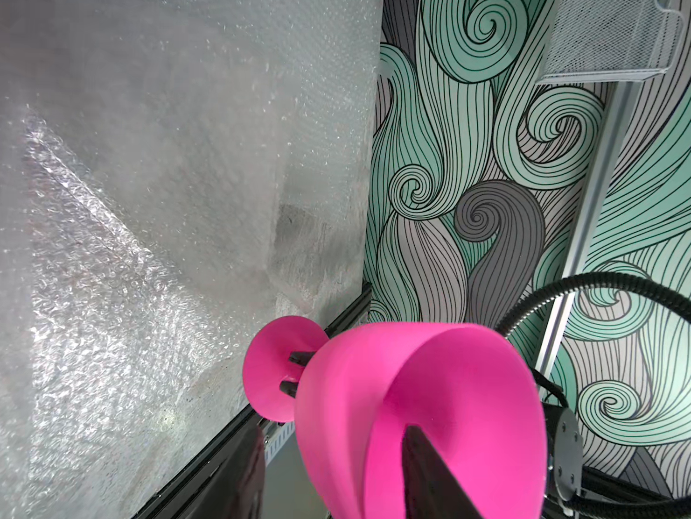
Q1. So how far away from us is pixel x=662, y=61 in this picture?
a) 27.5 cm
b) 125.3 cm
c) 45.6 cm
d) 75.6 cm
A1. c)

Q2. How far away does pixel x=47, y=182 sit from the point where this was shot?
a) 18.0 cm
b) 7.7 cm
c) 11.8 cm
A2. a)

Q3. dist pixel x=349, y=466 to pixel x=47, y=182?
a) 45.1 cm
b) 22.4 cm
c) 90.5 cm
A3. b)

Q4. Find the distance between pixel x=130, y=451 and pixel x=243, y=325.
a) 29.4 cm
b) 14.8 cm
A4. b)

